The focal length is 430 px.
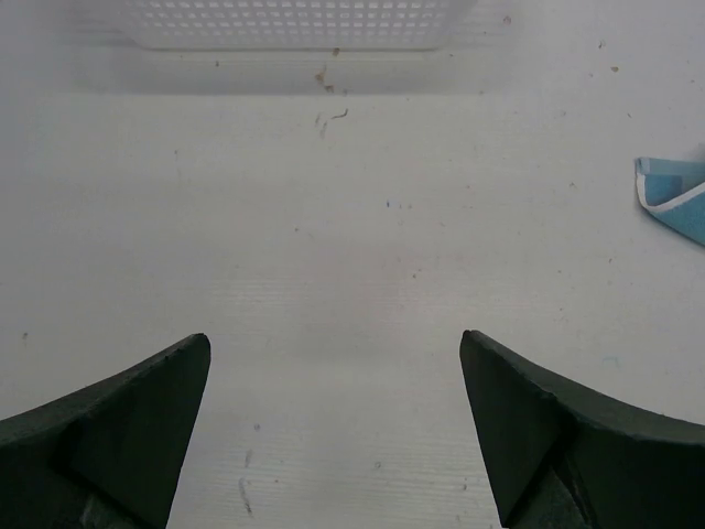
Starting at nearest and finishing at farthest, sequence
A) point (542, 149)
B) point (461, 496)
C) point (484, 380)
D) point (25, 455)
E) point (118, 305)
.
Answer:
point (25, 455), point (484, 380), point (461, 496), point (118, 305), point (542, 149)

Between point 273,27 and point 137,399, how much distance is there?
12.89 inches

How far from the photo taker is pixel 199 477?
1.008ft

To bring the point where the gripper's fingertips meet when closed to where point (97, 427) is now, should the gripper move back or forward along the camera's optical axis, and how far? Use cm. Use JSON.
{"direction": "back", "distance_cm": 6.6}

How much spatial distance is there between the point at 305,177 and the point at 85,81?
0.707 feet

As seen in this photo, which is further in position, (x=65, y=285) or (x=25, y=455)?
(x=65, y=285)

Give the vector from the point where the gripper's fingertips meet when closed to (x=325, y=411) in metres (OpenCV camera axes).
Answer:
(-0.017, 0.082, 0.171)

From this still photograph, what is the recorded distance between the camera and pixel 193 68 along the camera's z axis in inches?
14.86

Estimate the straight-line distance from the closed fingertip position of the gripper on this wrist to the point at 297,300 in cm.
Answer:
19.2

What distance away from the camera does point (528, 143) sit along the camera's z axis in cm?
37.0

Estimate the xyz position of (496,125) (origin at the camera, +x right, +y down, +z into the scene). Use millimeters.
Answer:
(119, -125, 373)

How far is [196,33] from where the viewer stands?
13.72 inches

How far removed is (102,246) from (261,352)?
15.5 centimetres

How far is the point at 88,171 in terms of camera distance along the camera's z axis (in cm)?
35.5

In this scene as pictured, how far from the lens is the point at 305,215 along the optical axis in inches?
13.82

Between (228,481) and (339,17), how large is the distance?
354 mm

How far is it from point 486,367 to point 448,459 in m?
0.223

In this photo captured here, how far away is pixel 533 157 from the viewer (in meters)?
0.367

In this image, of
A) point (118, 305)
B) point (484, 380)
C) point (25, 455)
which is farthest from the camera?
point (118, 305)

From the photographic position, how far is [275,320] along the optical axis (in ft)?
1.091

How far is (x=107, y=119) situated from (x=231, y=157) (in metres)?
0.115

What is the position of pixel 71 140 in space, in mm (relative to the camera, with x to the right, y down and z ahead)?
(-245, -108, 360)

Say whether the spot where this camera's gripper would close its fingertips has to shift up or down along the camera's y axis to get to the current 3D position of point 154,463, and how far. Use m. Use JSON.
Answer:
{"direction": "down", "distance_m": 0.024}

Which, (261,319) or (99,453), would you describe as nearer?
(99,453)

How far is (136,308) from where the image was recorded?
0.332 meters

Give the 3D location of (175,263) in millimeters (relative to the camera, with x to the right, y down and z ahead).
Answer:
(-146, -3, 340)

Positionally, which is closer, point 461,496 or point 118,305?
point 461,496
